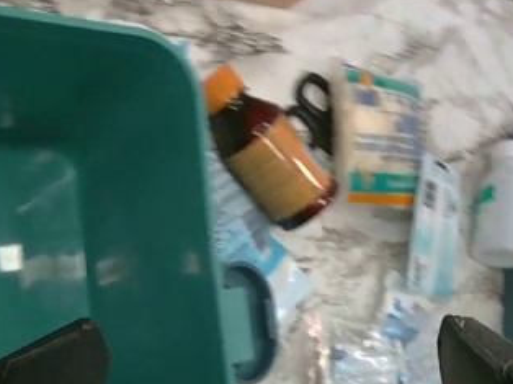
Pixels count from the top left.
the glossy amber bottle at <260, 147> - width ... 1.6 inches
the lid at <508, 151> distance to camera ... 20.6 inches
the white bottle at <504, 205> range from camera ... 19.6 inches
